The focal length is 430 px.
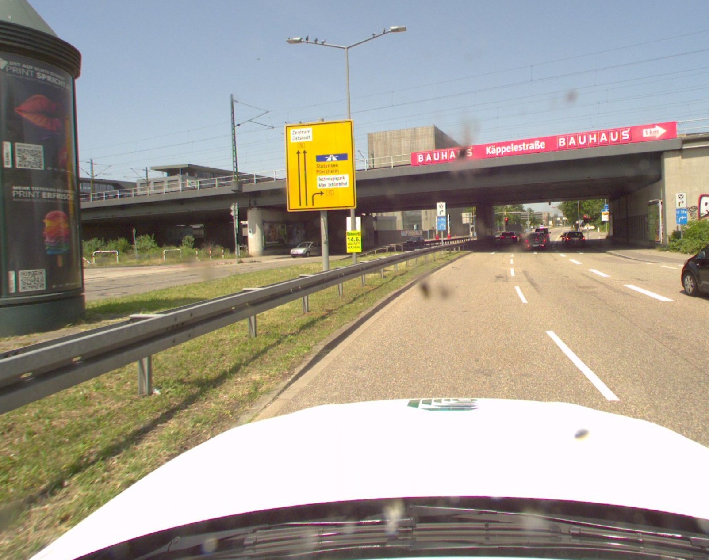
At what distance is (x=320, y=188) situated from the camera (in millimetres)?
15175

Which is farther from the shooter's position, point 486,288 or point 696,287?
point 486,288

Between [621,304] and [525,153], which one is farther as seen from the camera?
[525,153]

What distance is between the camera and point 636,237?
32.6 meters

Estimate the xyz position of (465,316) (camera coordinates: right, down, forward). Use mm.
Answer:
(2192, 709, 8186)

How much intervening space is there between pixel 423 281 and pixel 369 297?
16.0ft

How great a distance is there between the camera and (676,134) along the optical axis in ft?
71.3

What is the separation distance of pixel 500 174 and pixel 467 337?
88.0 ft

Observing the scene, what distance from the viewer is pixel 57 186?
24.3 feet

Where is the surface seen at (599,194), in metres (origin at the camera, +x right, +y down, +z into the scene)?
(24.90, -8.45, 39.26)

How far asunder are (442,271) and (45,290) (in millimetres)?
13303

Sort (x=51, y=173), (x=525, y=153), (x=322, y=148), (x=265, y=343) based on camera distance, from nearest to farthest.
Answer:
(x=265, y=343)
(x=51, y=173)
(x=322, y=148)
(x=525, y=153)

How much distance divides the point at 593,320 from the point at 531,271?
999 centimetres

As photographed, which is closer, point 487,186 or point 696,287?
point 696,287

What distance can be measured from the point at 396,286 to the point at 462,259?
14.4m

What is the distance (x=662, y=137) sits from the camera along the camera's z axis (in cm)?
2216

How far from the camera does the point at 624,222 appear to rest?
3830cm

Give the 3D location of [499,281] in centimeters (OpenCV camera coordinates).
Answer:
(492, 8, 1384)

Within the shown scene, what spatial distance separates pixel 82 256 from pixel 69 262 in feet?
1.30

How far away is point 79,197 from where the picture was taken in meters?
8.05

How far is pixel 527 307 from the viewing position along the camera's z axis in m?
8.83

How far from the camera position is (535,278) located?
14347mm

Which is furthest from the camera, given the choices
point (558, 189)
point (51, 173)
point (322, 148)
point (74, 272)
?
point (558, 189)
